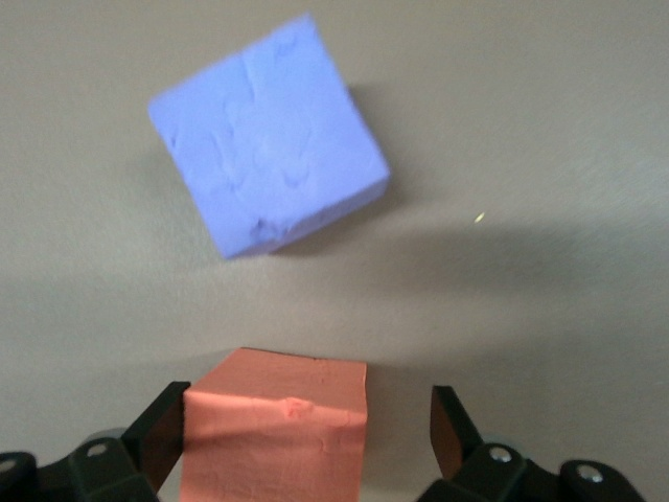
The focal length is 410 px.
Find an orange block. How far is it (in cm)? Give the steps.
Location: (277, 429)
Endpoints: (184, 425), (366, 425)
Size in pixels = 366 - 184 = 182 px
Physical size: about 6.0 cm
Depth = focal length * physical size / size in pixels = 410 * 6.0 / 182 = 13.5 cm
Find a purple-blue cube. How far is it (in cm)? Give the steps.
Location: (268, 136)
Endpoints: (187, 187), (351, 100)
Size in pixels = sqrt((351 - 187)^2 + (187 - 100)^2) = 186 px
Physical size: about 6.0 cm
Depth = focal length * physical size / size in pixels = 410 * 6.0 / 186 = 13.2 cm
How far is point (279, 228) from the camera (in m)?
0.132
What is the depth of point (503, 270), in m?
0.183
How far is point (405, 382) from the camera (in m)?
0.188
